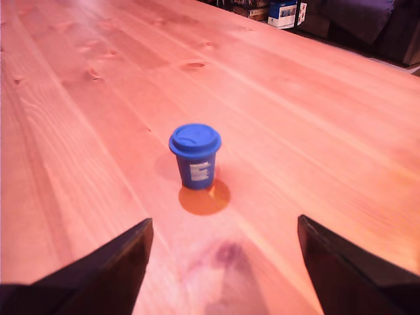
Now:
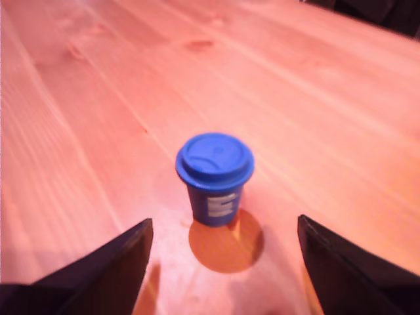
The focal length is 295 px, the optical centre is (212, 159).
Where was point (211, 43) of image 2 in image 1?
[203, 65]
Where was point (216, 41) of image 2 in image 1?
[207, 63]
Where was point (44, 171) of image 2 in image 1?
[76, 157]
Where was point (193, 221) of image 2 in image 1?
[182, 186]
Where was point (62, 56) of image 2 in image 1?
[83, 76]
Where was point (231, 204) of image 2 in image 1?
[206, 171]
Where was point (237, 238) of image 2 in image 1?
[212, 196]
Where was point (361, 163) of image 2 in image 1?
[307, 149]
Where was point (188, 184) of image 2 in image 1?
[176, 154]
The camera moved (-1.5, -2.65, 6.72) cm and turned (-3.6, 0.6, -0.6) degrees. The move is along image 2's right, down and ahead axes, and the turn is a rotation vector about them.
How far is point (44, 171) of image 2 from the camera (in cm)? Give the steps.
Same point in image 1: (76, 157)
Lens distortion: small
Without the rotation = (76, 157) rotated by (3.6, -0.6, 0.6) degrees = (72, 137)
Parallax in y = 137 - 171 = -34 px
Pixels from centre = 137 - 159 = -22 px
Depth = (focal length · move down - pixels from centre · move ahead) / parallax = (295 · (-2.65) - (-22) · 6.72) / (-34) = (-781.75 - (-147.84)) / (-34) = -633.91 / (-34) = 18.6 cm
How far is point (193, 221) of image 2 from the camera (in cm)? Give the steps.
Same point in image 1: (182, 186)
Lens distortion: small
Without the rotation = (182, 186) rotated by (3.6, -0.6, 0.6) degrees = (179, 167)
Parallax in y = 167 - 221 = -54 px
Pixels from centre = 167 - 159 = 8 px
Depth = (focal length · move down - pixels from centre · move ahead) / parallax = (295 · (-2.65) - 8 · 6.72) / (-54) = (-781.75 - 53.76) / (-54) = -835.51 / (-54) = 15.5 cm
